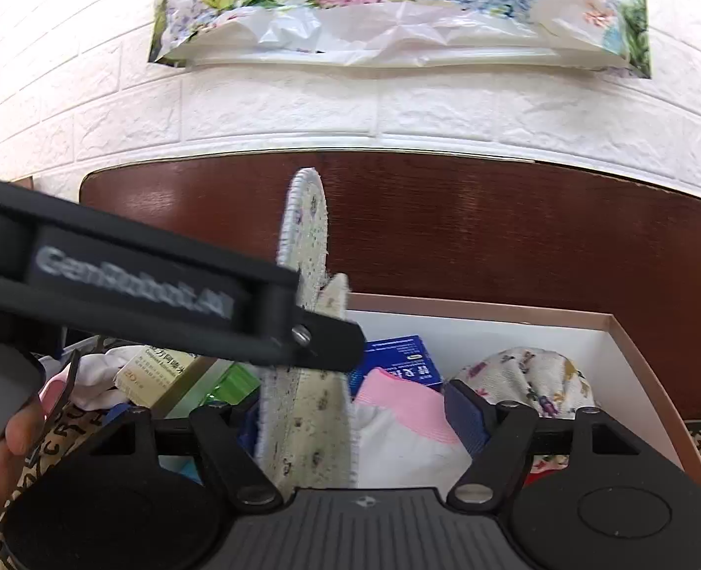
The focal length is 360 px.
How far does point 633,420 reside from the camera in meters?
0.184

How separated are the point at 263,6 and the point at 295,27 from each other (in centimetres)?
3.8

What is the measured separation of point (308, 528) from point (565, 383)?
6.46 inches

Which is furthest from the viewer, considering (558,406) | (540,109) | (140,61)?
(140,61)

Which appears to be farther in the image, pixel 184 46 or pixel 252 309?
pixel 184 46

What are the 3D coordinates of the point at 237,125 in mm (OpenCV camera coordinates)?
(-109, -153, 321)

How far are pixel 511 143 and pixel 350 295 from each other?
7.44 inches

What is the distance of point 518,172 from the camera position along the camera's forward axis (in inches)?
10.08

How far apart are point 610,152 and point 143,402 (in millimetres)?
453

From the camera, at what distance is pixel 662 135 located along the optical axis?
23.4 cm

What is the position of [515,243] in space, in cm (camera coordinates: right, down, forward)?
(13.1, -3.4, 27.3)

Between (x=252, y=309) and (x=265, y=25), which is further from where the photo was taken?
(x=265, y=25)

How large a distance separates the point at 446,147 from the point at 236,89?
0.669ft

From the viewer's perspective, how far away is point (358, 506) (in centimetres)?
5.3

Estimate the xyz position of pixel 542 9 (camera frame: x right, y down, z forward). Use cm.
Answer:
(14.0, -21.0, 19.3)

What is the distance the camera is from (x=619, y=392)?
21.5 centimetres

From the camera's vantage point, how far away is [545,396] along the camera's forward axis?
0.159 meters

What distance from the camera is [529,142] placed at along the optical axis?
273 millimetres

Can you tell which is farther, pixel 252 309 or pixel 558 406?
pixel 558 406

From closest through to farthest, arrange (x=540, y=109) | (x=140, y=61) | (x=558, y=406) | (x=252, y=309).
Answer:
(x=252, y=309)
(x=558, y=406)
(x=540, y=109)
(x=140, y=61)

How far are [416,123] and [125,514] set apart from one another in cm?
31.5

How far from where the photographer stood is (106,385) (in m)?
0.326

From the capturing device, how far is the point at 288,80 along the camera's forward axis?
29.7 cm
